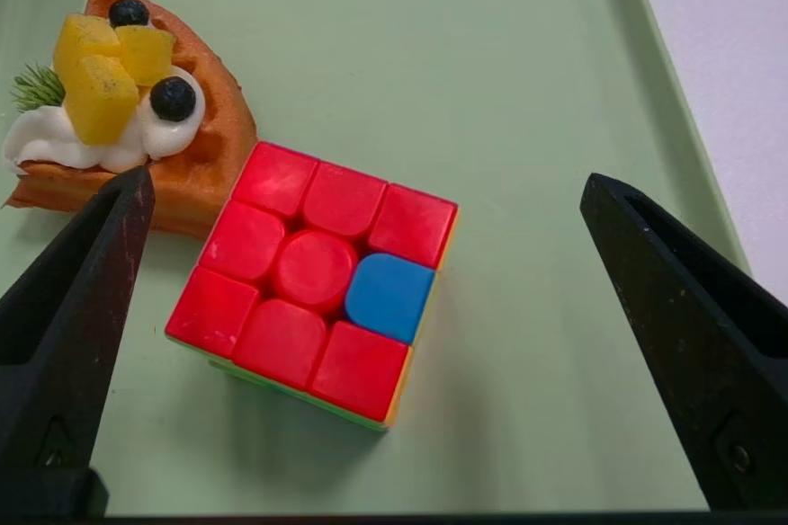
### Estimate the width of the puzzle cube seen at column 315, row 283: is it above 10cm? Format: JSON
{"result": false}

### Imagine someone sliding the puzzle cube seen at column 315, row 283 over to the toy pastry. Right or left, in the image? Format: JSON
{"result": "left"}

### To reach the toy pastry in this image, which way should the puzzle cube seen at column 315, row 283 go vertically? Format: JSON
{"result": "up"}

